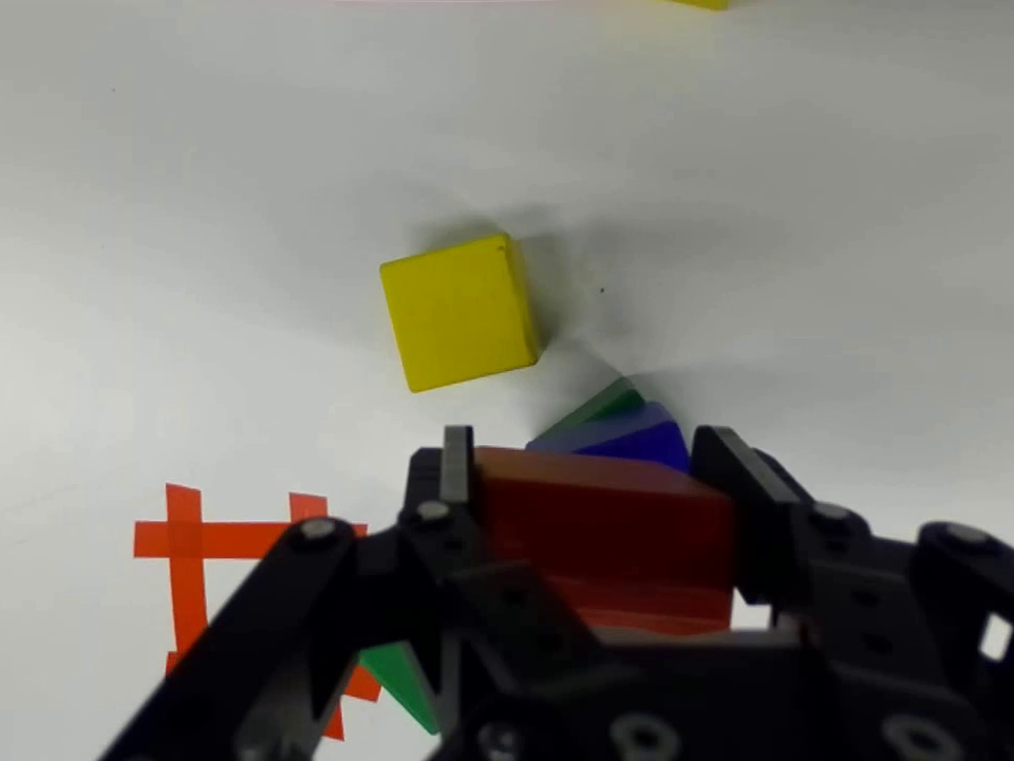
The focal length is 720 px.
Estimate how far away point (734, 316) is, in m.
0.292
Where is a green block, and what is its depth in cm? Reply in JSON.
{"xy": [619, 400], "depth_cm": 25.7}
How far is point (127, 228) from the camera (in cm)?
33.8
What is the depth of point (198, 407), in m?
0.341
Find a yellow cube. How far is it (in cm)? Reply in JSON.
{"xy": [455, 289], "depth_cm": 26.2}
